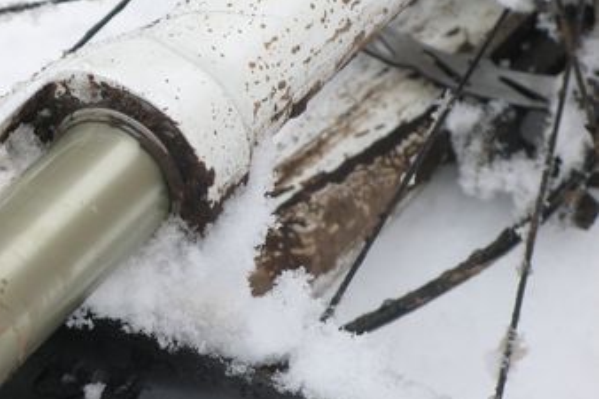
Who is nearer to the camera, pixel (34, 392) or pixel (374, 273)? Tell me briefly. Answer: Pixel (34, 392) is closest.
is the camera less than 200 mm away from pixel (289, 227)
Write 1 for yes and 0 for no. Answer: 0
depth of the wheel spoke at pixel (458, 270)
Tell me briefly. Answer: 560 mm from the camera.
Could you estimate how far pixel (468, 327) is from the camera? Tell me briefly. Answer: The camera is 556 mm from pixel (468, 327).
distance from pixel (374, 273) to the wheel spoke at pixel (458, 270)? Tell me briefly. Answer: Roughly 27 mm in a straight line.
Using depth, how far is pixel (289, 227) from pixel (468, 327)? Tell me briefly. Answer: Straight line: 69 mm.
